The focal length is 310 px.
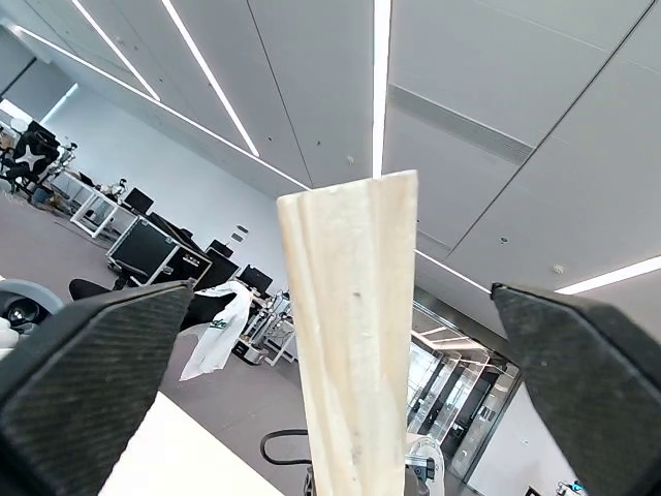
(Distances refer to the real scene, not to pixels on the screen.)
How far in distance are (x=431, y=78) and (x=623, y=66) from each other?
93.2 centimetres

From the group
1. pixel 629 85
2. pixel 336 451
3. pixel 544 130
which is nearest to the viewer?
pixel 336 451

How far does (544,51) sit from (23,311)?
6.966 ft

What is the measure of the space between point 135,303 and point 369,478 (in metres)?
0.09

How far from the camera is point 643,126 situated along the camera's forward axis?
1508 mm

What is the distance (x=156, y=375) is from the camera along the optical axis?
0.249ft

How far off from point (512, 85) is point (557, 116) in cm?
29.9

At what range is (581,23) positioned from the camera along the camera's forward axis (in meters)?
1.30

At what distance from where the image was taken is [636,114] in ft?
4.86

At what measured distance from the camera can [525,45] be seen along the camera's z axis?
150.1 centimetres

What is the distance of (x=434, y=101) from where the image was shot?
205.1cm

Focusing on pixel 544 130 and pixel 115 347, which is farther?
pixel 544 130

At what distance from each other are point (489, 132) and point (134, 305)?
2.39 metres

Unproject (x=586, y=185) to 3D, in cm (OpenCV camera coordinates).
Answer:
(156.7, -53.9, 197.7)

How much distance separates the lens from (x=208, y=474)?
562mm

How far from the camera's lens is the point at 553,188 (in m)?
2.14

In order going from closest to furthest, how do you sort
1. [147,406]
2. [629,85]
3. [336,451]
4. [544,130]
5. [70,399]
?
1. [70,399]
2. [147,406]
3. [336,451]
4. [629,85]
5. [544,130]

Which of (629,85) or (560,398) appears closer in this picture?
(560,398)

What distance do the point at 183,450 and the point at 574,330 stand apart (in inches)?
27.51

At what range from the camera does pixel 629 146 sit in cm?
162.8

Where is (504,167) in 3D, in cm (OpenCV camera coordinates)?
(117.4, -72.4, 220.7)

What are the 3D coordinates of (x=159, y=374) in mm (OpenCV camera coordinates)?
(-44, 26, 78)

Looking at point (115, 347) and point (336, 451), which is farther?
point (336, 451)
